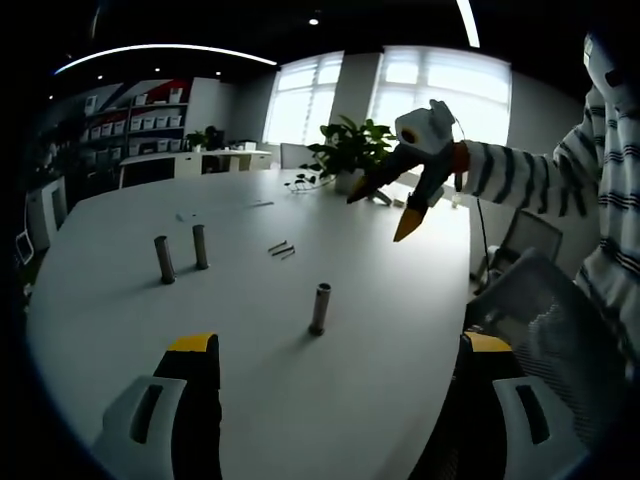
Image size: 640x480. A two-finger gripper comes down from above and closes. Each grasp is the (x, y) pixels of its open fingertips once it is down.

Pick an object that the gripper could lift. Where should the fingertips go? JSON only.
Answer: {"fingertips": [[303, 306], [336, 313]]}

